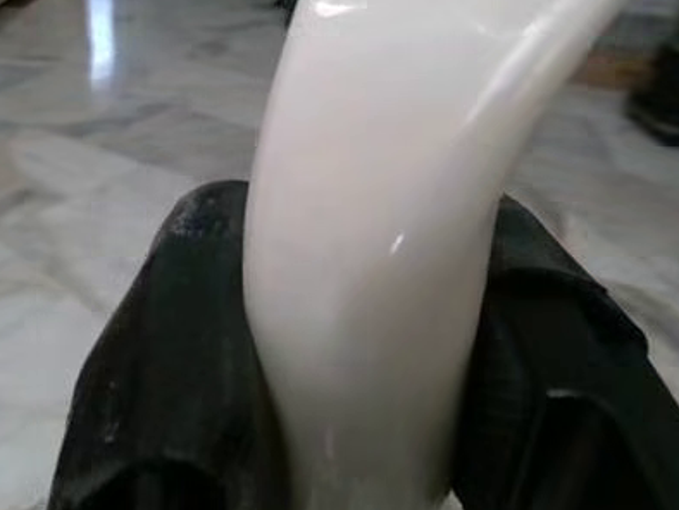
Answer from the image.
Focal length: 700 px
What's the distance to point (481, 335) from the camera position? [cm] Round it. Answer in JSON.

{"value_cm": 6}

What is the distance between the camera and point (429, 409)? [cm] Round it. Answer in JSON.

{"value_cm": 6}

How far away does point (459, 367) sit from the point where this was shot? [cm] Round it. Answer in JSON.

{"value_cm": 6}

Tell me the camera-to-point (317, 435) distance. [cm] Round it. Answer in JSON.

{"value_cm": 6}

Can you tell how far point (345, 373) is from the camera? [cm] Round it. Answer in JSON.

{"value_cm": 6}

